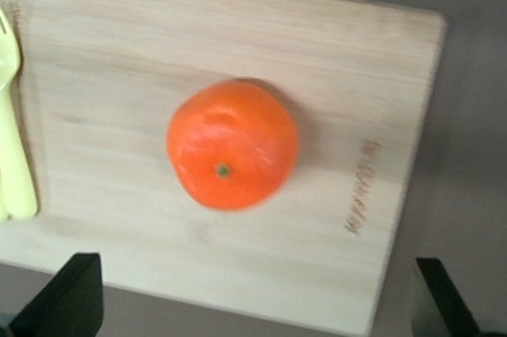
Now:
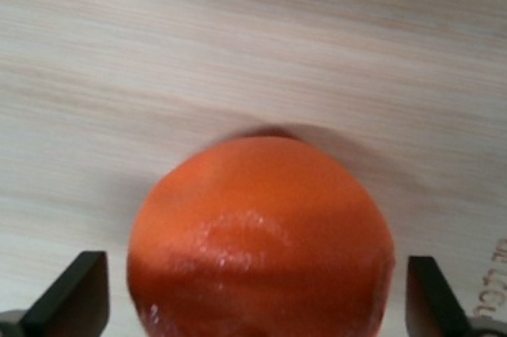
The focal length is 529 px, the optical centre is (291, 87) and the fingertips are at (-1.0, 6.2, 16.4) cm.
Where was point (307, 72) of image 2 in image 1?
[255, 50]
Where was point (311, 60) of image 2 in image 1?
[256, 43]
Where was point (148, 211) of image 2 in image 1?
[174, 118]
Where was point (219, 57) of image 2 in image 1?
[211, 44]
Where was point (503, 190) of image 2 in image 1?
[360, 111]
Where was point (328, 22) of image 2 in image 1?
[263, 24]
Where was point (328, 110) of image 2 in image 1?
[266, 70]
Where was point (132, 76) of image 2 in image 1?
[167, 55]
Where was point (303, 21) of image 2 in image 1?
[251, 24]
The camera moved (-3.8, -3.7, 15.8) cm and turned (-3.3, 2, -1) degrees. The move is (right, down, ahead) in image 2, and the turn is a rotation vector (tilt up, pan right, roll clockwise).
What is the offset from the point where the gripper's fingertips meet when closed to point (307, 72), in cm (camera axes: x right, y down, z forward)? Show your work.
In image 1: (255, 50)
Lens distortion: small
Corrected for the turn = (255, 50) rotated by (3.3, -2, 1) degrees = (237, 18)
Shift in x = 237 - 307 = -70 px
Pixels from centre = 237 - 291 = -54 px
Depth = (focal length * move right - pixels from centre * move ahead) / shift = (529 * (-3.8) - (-54) * 15.8) / (-70) = (-2010.2 - (-853.2)) / (-70) = -1157 / (-70) = 16.5 cm
Right of the camera = (x - centre x) * depth / focal length = (307 - 291) * 16.5 / 529 = 0.5 cm
Down from the camera = (y - centre y) * depth / focal length = (72 - 87) * 16.5 / 529 = -0.5 cm
From the fingertips = (right, down, depth) - fingertips = (0.5, -0.5, 16.5) - (-1.0, 6.2, 16.4) = (1.5, -6.7, 0.1) cm
Between the fingers? no
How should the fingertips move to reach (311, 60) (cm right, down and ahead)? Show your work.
In image 1: (256, 43)
Lens distortion: small
Corrected for the turn = (256, 43) rotated by (3.3, -2, 1) degrees = (238, 11)
Shift in x = 238 - 311 = -73 px
Pixels from centre = 238 - 291 = -53 px
Depth = (focal length * move right - pixels from centre * move ahead) / shift = (529 * (-3.8) - (-53) * 15.8) / (-73) = (-2010.2 - (-837.4)) / (-73) = -1172.8 / (-73) = 16.1 cm
Right of the camera = (x - centre x) * depth / focal length = (311 - 291) * 16.1 / 529 = 0.6 cm
Down from the camera = (y - centre y) * depth / focal length = (60 - 87) * 16.1 / 529 = -0.8 cm
From the fingertips = (right, down, depth) - fingertips = (0.6, -0.8, 16.1) - (-1.0, 6.2, 16.4) = (1.6, -7.0, -0.3) cm
Between the fingers? no
